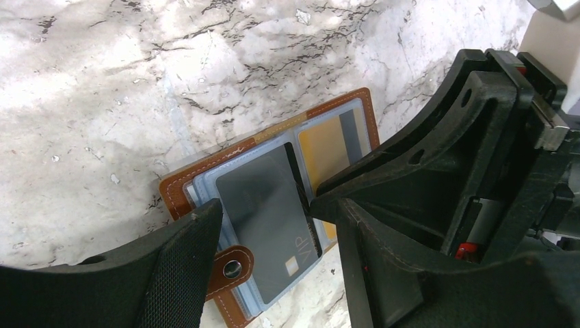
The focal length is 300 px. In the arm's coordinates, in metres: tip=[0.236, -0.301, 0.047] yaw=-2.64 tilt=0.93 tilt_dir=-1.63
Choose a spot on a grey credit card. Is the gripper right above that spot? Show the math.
Grey credit card: pixel (260, 188)
Where the gripper would land: (253, 195)
Gap right in the image ≈ 0.004 m
Gap up in the image ≈ 0.003 m
Image right, in the arm's axes = (cos(yaw), sin(yaw)) = (cos(-2.64), sin(-2.64)) = (-0.877, -0.481)
Image up, in the arm's axes = (-sin(yaw), cos(yaw)) = (0.481, -0.877)
Move = gap right × image right + gap up × image up = 0.004 × (-0.877, -0.481) + 0.003 × (0.481, -0.877) = (-0.002, -0.005) m
Goal = tip + move = (0.236, -0.301) + (-0.002, -0.005) = (0.234, -0.306) m
Length of the move = √((-0.002)² + (-0.005)²) = 0.005 m
Lined up (within 0.02 m)? 0.005 < 0.02, so yes
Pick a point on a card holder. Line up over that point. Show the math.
Card holder: pixel (331, 134)
Where the gripper would land: (253, 195)
Gap right in the image ≈ 0.061 m
Gap up in the image ≈ 0.034 m
Image right, in the arm's axes = (cos(yaw), sin(yaw)) = (cos(-2.64), sin(-2.64)) = (-0.877, -0.481)
Image up, in the arm's axes = (-sin(yaw), cos(yaw)) = (0.481, -0.877)
Move = gap right × image right + gap up × image up = 0.061 × (-0.877, -0.481) + 0.034 × (0.481, -0.877) = (-0.037, -0.059) m
Goal = tip + move = (0.236, -0.301) + (-0.037, -0.059) = (0.199, -0.360) m
Length of the move = √((-0.037)² + (-0.059)²) = 0.070 m
Already lined up (within 0.02 m)? 0.070 ≥ 0.02, so no
